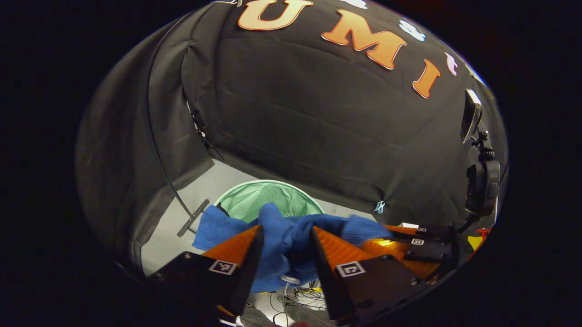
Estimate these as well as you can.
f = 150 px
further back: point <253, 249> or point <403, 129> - Point <403, 129>.
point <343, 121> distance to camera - 25.2 inches.
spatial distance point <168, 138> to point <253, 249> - 29.7 inches.
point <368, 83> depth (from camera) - 19.0 inches.
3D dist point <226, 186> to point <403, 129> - 43.2 inches.
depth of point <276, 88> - 22.1 inches.
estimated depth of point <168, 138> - 20.5 inches.
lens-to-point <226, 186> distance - 32.3 inches.
